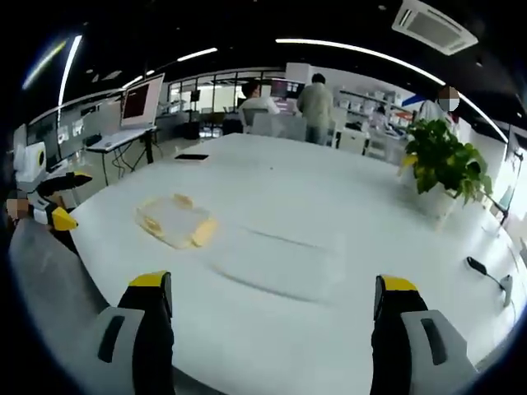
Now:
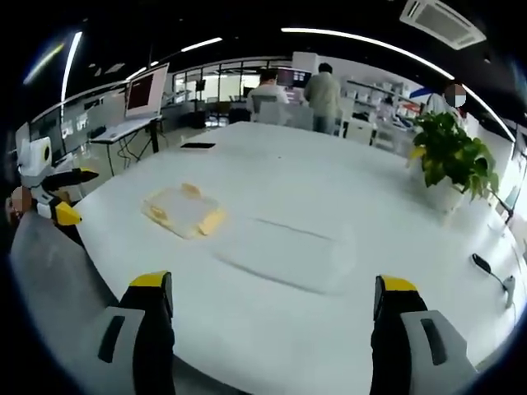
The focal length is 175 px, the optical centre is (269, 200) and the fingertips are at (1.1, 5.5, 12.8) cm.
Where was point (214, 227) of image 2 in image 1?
[207, 238]
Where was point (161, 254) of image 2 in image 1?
[155, 264]
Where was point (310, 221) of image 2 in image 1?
[302, 232]
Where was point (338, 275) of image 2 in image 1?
[331, 283]
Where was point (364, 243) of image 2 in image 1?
[355, 251]
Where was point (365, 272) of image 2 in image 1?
[357, 280]
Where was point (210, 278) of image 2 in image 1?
[203, 288]
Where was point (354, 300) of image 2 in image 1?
[347, 308]
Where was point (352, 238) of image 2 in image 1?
[344, 247]
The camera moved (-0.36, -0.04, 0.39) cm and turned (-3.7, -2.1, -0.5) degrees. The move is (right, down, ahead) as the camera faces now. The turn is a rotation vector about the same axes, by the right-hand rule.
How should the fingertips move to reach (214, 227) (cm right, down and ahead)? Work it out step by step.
Match in image 1: (207, 238)
Lens distortion: small
With the camera's turn undone = (207, 238) rotated by (3.7, 2.1, 0.5) degrees = (215, 225)
Parallax in y = 225 − 227 = -2 px, too small to triangulate
Depth ≈ 29.4 cm
Right of the camera ≈ -9.7 cm
Down from the camera ≈ 4.8 cm
From the fingertips = (right, down, depth) − fingertips = (-9.7, 4.8, 29.4) − (1.1, 5.5, 12.8) = (-10.8, -0.7, 16.6) cm
If I closed now, would that point be between the fingertips? no
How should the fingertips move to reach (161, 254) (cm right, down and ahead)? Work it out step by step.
Match in image 1: (155, 264)
Lens distortion: too large to triangulate
Depth ≈ 23.1 cm
Right of the camera ≈ -17.3 cm
Down from the camera ≈ 8.7 cm
From the fingertips = (right, down, depth) − fingertips = (-17.3, 8.7, 23.1) − (1.1, 5.5, 12.8) = (-18.4, 3.2, 10.3) cm
If I closed now, would that point be between the fingertips? no
